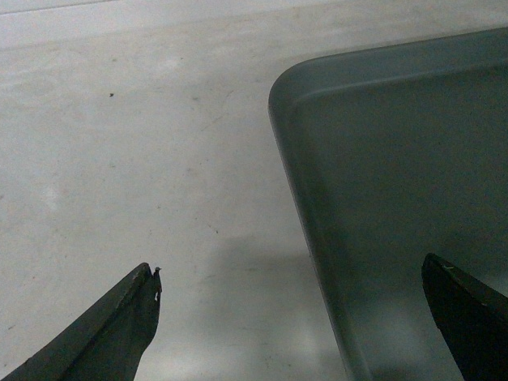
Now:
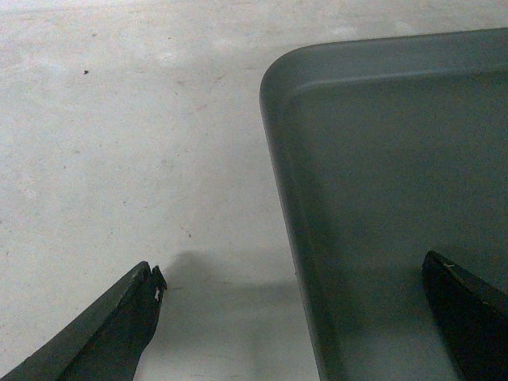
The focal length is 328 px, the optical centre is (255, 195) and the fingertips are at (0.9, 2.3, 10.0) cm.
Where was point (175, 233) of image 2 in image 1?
[204, 230]
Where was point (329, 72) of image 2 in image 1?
[328, 81]
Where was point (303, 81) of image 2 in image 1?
[306, 91]
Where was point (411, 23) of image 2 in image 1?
[399, 28]
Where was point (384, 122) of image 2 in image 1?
[380, 124]
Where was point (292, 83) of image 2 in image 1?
[296, 93]
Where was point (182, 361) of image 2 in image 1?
[220, 334]
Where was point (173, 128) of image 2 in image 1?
[194, 140]
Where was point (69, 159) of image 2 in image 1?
[106, 173]
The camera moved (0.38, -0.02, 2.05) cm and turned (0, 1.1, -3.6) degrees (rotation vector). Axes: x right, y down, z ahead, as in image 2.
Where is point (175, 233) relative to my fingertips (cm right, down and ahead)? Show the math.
In image 1: (204, 230)
Lens distortion: small
Without the rotation = (204, 230) rotated by (0, -1.1, 3.6) degrees = (195, 227)
Disparity in x = 195 - 175 = 20 px
Pixels from centre = 195 - 255 = -60 px
Depth = (focal length * move right - pixels from centre * move ahead) / disparity = (328 * 0.38 - (-60) * 2.05) / 20 = (124.64 - (-123)) / 20 = 247.64 / 20 = 12.4 cm
Right of the camera = (x - centre x) * depth / focal length = (175 - 255) * 12.4 / 328 = -3.0 cm
Down from the camera = (y - centre y) * depth / focal length = (233 - 195) * 12.4 / 328 = 1.4 cm
Offset = (right, down, depth) - fingertips = (-3.0, 1.4, 12.4) - (0.9, 2.3, 10.0) = (-3.9, -0.9, 2.4) cm
Is that point where the fingertips would close? no
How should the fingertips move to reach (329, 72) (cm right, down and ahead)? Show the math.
In image 1: (328, 81)
Lens distortion: small
Without the rotation = (328, 81) rotated by (0, -1.1, 3.6) degrees = (328, 86)
Disparity in y = 86 - 72 = 14 px
Pixels from centre = 86 - 195 = -109 px
Depth = (focal length * move down - pixels from centre * move ahead) / disparity = (328 * (-0.02) - (-109) * 2.05) / 14 = (-6.56 - (-223.45)) / 14 = 216.89 / 14 = 15.5 cm
Right of the camera = (x - centre x) * depth / focal length = (329 - 255) * 15.5 / 328 = 3.5 cm
Down from the camera = (y - centre y) * depth / focal length = (72 - 195) * 15.5 / 328 = -5.8 cm
Offset = (right, down, depth) - fingertips = (3.5, -5.8, 15.5) - (0.9, 2.3, 10.0) = (2.6, -8.1, 5.5) cm
Is that point where the fingertips would close? no
